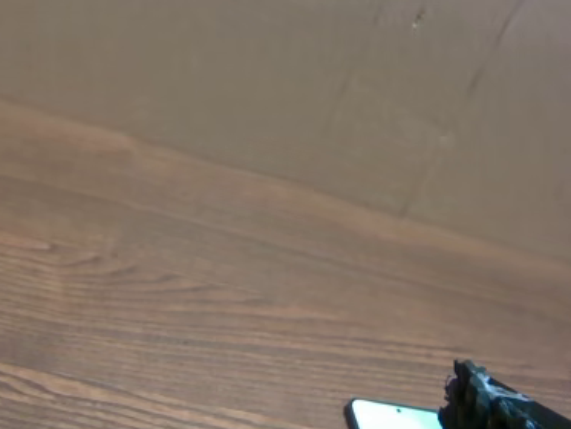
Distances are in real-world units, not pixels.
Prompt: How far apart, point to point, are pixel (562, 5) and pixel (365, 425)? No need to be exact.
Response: My estimate is 0.52 meters.

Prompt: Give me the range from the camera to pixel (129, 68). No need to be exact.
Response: Around 0.56 meters.

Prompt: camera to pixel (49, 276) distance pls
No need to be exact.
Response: Roughly 0.34 meters from the viewpoint.

